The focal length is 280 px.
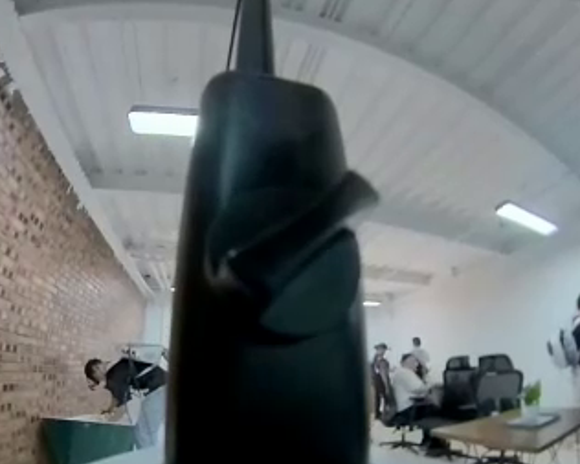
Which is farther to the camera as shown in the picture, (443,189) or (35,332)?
(443,189)

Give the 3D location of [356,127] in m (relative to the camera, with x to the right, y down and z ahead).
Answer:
(0.482, -0.756, 2.035)

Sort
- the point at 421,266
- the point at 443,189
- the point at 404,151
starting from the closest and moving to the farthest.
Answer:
1. the point at 404,151
2. the point at 443,189
3. the point at 421,266

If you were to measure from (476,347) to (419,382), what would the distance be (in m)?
1.64

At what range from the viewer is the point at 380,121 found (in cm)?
198.5

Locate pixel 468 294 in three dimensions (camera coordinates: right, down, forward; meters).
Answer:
(2.674, 0.790, 3.798)

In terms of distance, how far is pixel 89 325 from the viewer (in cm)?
201.1

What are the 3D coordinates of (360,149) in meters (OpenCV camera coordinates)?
(0.549, -0.649, 2.221)

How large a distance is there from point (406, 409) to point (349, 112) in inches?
102.12

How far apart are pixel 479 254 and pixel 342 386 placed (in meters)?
4.63

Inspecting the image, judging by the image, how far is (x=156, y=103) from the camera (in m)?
1.72

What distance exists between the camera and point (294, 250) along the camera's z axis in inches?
2.78

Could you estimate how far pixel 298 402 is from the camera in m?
0.06

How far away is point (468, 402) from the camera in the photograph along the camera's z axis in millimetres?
1890

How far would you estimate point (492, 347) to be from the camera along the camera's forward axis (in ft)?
10.46

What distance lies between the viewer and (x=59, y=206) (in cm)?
154.2

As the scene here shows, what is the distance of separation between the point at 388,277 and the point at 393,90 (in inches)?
121.85

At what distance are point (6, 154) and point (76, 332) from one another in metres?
1.51

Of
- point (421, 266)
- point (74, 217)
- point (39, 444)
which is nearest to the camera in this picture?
point (39, 444)

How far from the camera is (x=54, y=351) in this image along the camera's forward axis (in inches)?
53.74

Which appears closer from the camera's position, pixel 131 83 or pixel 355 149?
pixel 131 83

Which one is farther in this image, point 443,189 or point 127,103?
point 443,189

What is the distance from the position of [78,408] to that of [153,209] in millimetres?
2113
